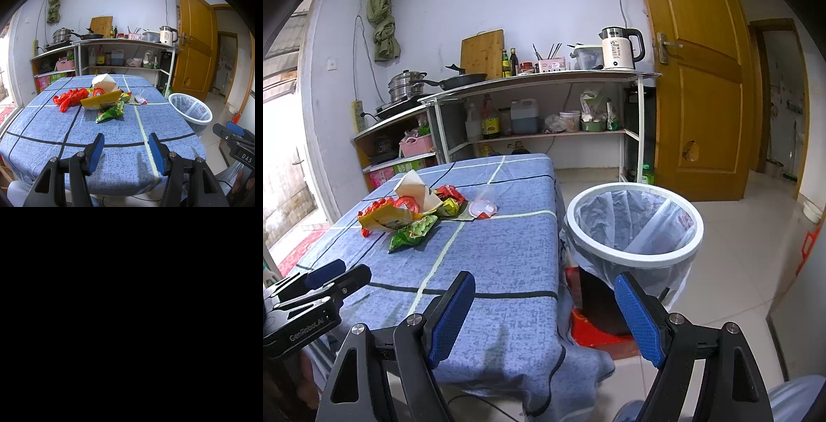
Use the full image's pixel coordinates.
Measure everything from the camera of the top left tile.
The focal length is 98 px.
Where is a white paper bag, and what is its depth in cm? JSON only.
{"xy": [105, 83], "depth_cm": 25.6}
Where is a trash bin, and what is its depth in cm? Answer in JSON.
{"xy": [191, 105], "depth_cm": 46.1}
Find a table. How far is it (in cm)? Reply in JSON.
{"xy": [111, 127], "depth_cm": 21.9}
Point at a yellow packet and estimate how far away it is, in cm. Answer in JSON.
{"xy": [102, 100], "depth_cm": 19.4}
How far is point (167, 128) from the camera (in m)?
0.225
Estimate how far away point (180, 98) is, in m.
0.480
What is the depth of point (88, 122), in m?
0.225
